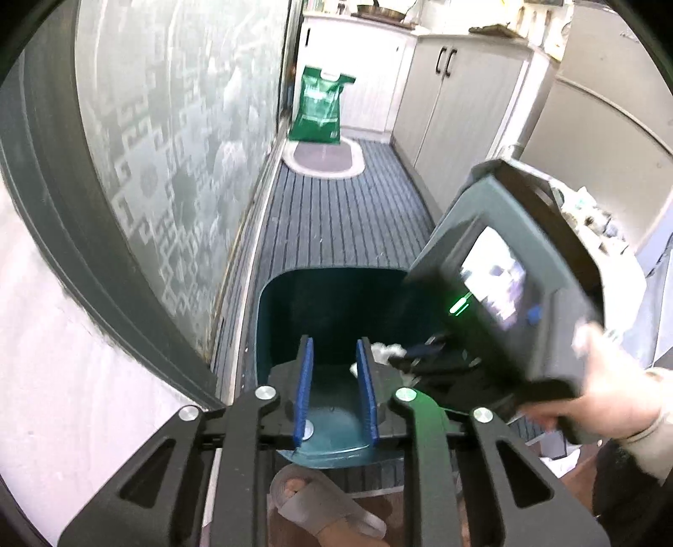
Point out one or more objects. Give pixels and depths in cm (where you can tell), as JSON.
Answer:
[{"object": "tissue", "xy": [384, 349]}, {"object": "green bag", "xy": [321, 110], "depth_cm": 108.9}, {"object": "oval mat", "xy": [321, 158], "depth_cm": 109.7}, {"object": "frosted patterned glass door", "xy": [168, 147]}, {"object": "dark teal trash bin", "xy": [319, 274], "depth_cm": 31.8}]

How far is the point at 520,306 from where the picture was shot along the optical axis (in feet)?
0.368

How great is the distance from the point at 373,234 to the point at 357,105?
885 mm

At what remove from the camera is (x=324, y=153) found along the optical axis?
1132 millimetres

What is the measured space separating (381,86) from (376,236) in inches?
36.93

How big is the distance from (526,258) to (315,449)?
1.465 ft

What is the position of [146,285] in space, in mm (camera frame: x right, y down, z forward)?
(-161, 5, 179)

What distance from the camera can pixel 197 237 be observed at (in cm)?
30.4

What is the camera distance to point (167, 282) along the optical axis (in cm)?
22.7

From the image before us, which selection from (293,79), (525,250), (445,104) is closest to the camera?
(525,250)

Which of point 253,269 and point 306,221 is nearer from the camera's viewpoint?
point 253,269

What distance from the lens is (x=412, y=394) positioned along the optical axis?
0.246ft

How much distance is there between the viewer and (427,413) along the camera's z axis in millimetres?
65

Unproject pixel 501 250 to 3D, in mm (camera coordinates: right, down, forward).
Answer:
(103, -17, 135)

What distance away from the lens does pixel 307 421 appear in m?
0.420

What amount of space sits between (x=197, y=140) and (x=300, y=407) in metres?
0.309

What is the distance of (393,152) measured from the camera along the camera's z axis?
4.230 feet

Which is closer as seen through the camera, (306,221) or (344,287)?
(344,287)
